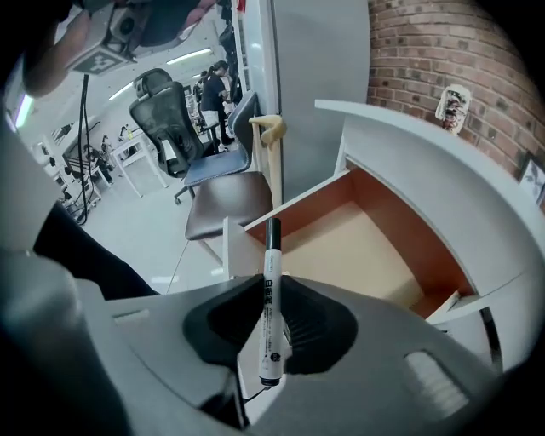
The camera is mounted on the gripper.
What distance is the white marker @ [266, 315] from the camera at in mm?
96

Checking: how far is the chair @ [226, 204] from my camera right now in mm?
452

Straight-line distance, the chair @ [226, 204] to the open drawer @ [358, 248] in mm?
422

Depth of the open drawer @ [358, 248] from the viewer in mm?
221

i need the depth for the surface at [205, 154]
[mm]
886

Quick one: depth of the surface at [332, 143] in mm?
594

What's the distance from my viewpoint to the surface at [241, 148] in mm?
605

Work out how far the surface at [205, 154] is from the surface at [175, 132]. [mm]
275

